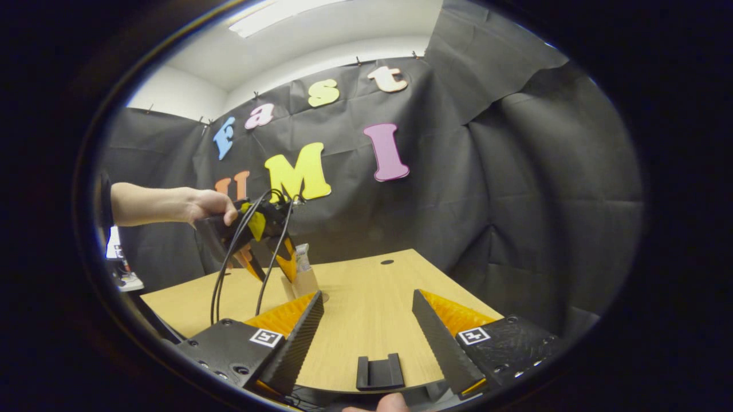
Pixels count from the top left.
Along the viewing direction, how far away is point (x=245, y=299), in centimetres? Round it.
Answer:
It's about 43 centimetres away.
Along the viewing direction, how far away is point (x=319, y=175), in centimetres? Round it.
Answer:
It's about 87 centimetres away.
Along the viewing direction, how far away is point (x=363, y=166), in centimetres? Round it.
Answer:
It's about 82 centimetres away.
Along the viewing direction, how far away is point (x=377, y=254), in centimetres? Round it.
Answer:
It's about 84 centimetres away.
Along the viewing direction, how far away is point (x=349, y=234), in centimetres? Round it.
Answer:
It's about 84 centimetres away.
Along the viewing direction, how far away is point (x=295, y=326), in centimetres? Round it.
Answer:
It's about 9 centimetres away.
